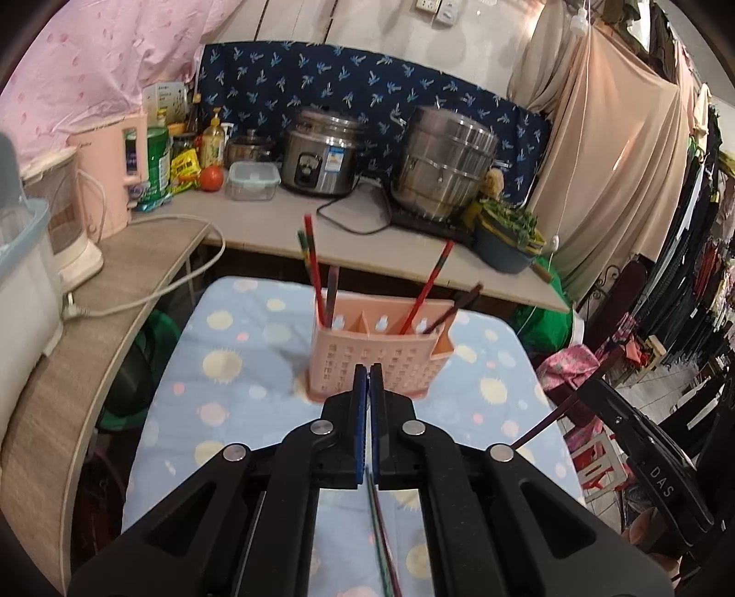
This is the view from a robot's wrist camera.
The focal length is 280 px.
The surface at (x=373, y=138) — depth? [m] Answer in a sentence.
The surface at (x=373, y=138) appears at a camera distance of 0.966 m.
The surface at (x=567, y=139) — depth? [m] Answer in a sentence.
The surface at (x=567, y=139) appears at a camera distance of 0.790 m.
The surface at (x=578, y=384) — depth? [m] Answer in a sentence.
The surface at (x=578, y=384) appears at a camera distance of 0.880 m.
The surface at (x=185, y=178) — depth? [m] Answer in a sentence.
The surface at (x=185, y=178) appears at a camera distance of 0.654 m.
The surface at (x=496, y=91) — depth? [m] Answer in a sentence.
The surface at (x=496, y=91) appears at a camera distance of 0.904 m.
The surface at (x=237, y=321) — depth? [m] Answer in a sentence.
The surface at (x=237, y=321) appears at a camera distance of 0.442 m.
